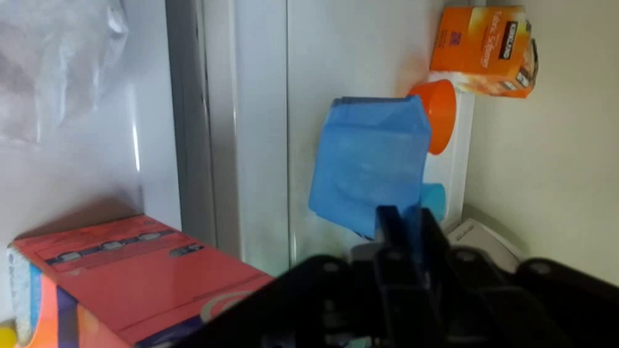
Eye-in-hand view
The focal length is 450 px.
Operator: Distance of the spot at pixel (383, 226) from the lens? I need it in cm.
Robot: 15 centimeters.
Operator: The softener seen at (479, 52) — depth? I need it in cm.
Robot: 70 centimeters.
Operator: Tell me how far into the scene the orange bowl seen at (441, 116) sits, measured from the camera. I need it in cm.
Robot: 71 centimeters.
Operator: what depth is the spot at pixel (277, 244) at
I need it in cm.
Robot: 53 centimeters.
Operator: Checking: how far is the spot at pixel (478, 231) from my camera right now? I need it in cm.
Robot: 96 centimeters.
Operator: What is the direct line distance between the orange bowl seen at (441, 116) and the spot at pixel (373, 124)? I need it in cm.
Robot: 56 centimeters.
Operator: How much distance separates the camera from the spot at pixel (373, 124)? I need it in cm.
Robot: 18 centimeters.
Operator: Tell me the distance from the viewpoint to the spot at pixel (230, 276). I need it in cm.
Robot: 28 centimeters.
